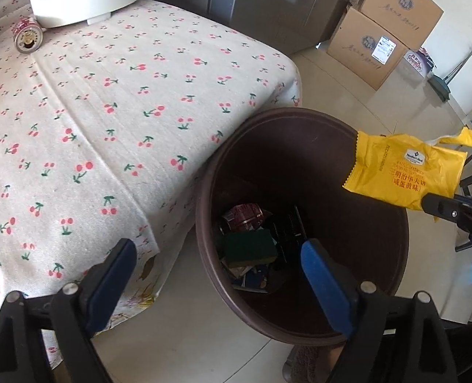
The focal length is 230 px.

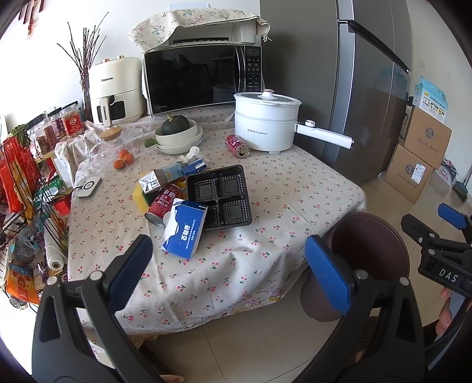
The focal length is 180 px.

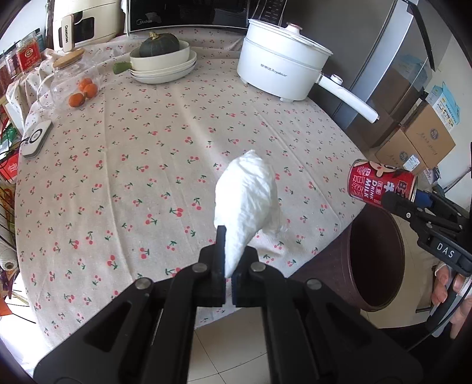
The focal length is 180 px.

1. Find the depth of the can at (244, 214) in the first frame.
0.447 metres.
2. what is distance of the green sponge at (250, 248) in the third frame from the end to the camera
0.381 metres.
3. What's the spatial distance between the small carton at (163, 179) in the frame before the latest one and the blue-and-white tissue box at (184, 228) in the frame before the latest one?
0.111 metres.
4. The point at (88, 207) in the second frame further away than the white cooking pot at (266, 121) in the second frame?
Nope.
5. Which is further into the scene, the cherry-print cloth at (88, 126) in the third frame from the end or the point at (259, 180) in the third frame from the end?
The point at (259, 180) in the third frame from the end.
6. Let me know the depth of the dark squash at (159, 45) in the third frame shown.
0.295 metres.
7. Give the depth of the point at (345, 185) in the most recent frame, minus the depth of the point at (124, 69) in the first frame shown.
0.104 metres.
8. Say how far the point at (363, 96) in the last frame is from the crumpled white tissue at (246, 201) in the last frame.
0.580 metres.
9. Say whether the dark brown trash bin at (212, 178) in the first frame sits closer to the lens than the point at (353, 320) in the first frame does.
Nope.
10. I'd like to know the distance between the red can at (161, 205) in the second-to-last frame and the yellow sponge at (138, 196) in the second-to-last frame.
0.058 metres.
